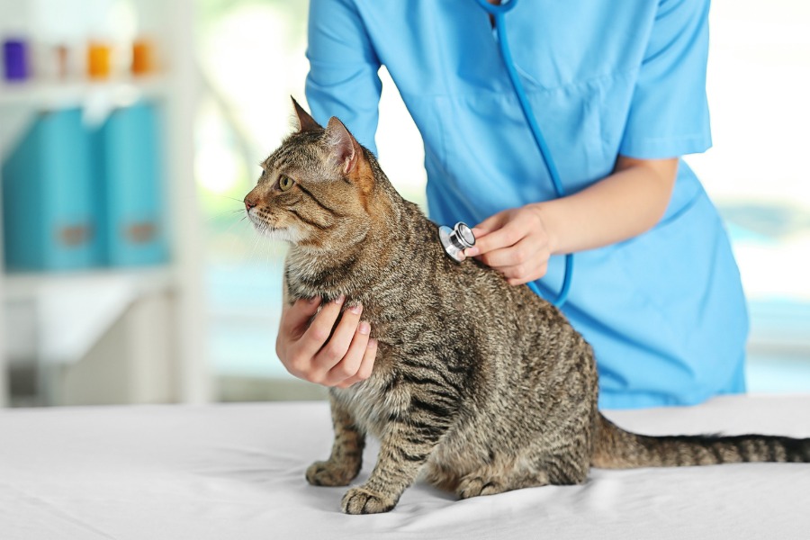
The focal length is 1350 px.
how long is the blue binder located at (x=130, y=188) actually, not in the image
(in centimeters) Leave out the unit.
31.0
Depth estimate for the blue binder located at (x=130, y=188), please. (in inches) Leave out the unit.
105.5
